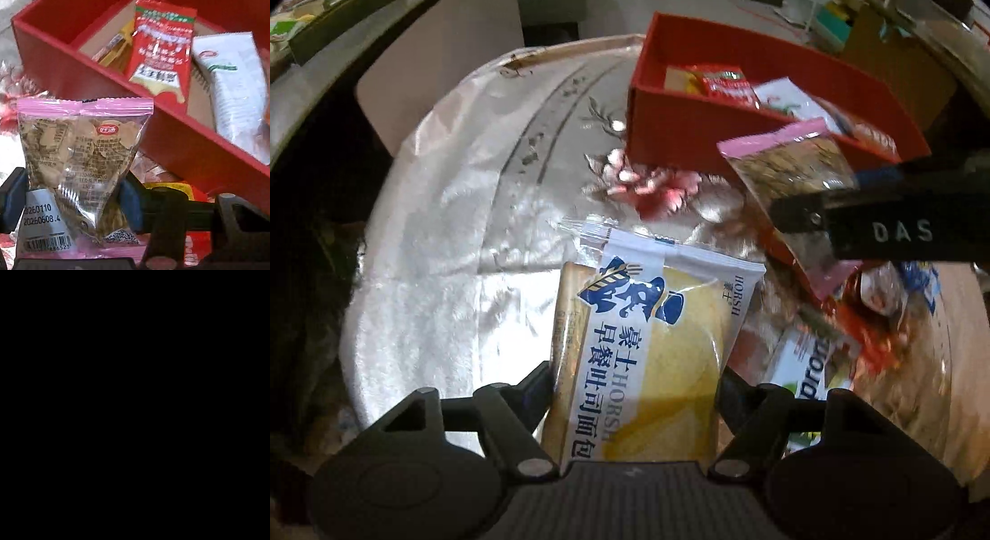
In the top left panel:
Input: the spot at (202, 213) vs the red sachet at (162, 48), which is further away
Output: the red sachet at (162, 48)
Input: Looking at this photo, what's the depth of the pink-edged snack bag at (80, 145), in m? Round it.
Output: 0.13 m
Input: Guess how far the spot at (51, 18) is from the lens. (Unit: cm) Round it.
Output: 23 cm
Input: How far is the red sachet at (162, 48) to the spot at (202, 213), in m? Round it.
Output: 0.19 m
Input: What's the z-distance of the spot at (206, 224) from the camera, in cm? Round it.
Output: 9 cm
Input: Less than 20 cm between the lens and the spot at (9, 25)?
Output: no
